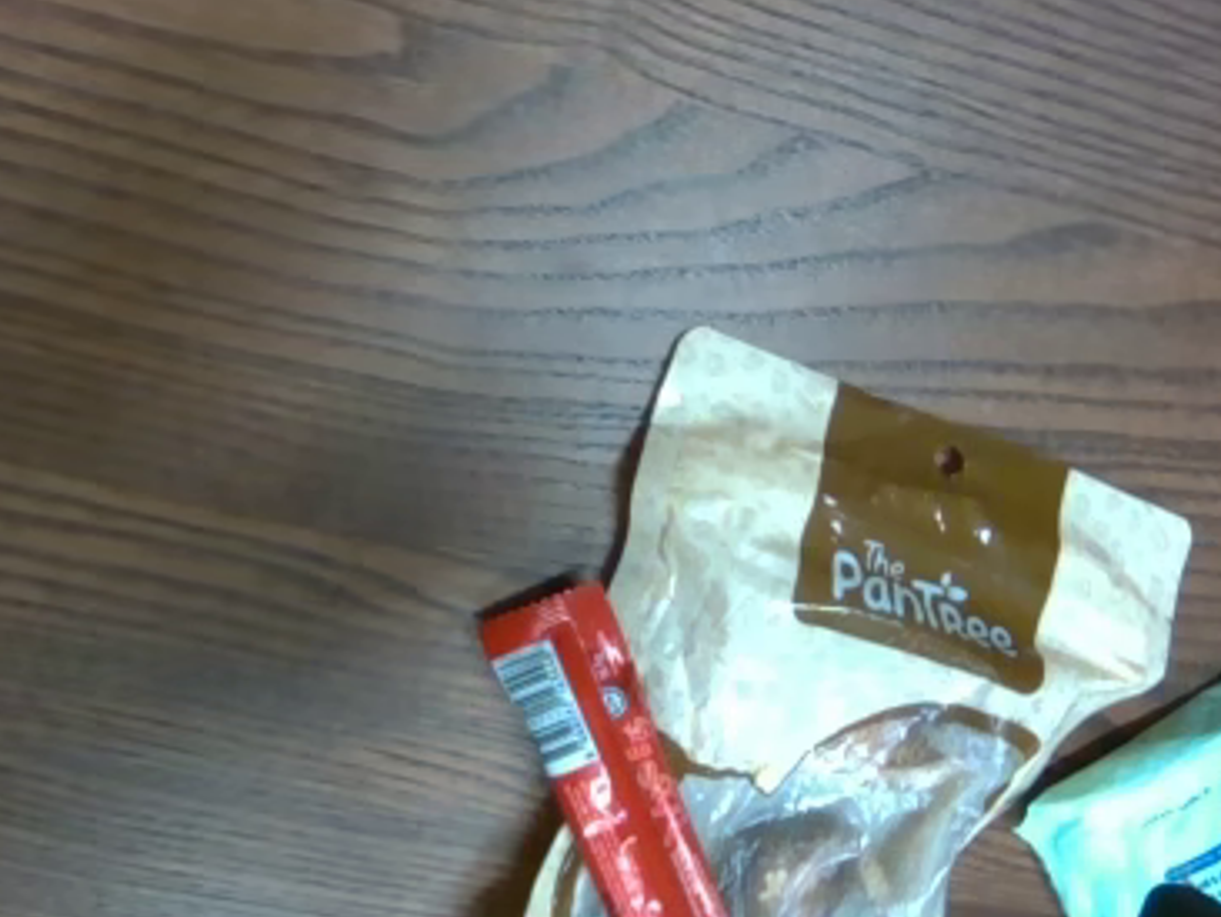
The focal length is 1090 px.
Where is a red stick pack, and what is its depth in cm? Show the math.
Pixel: (558, 645)
Opposite edges: (606, 905), (705, 864)
Size in pixels = √((705 - 606)² + (905 - 864)²) = 107 px
True size ≈ 2.7 cm
Depth = focal length · true size / size in pixels = 1090 · 2.7 / 107 = 27.5 cm
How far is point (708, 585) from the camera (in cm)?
26.1
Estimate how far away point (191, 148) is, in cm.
24.7
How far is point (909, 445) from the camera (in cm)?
27.5
